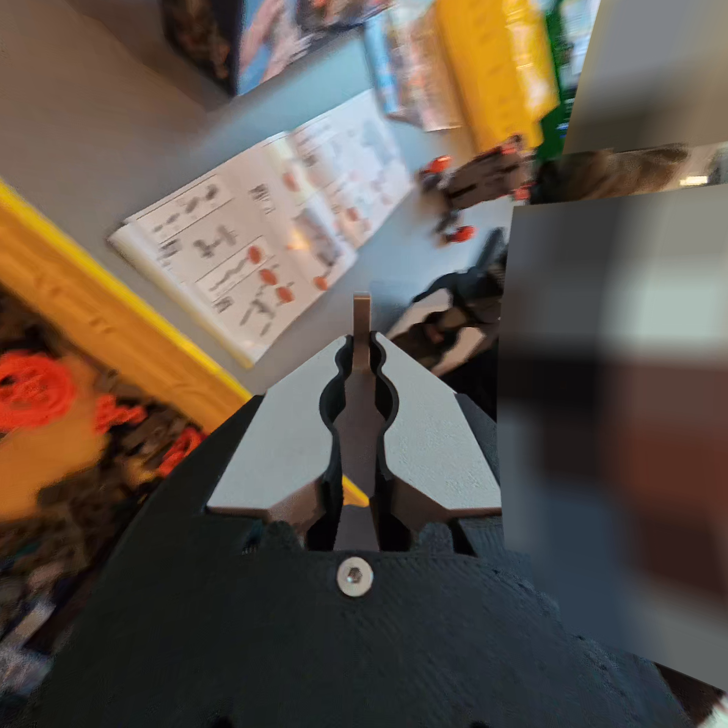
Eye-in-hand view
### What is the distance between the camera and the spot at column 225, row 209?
23.5 cm

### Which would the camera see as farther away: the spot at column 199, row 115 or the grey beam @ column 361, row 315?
The spot at column 199, row 115

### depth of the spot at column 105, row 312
12.9 cm

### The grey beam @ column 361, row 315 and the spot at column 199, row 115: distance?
23.3 cm

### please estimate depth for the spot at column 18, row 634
14.7 cm

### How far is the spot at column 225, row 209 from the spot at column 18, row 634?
27.1 cm

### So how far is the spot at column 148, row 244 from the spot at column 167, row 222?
2.2 cm

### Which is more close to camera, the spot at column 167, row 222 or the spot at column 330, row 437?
The spot at column 330, row 437

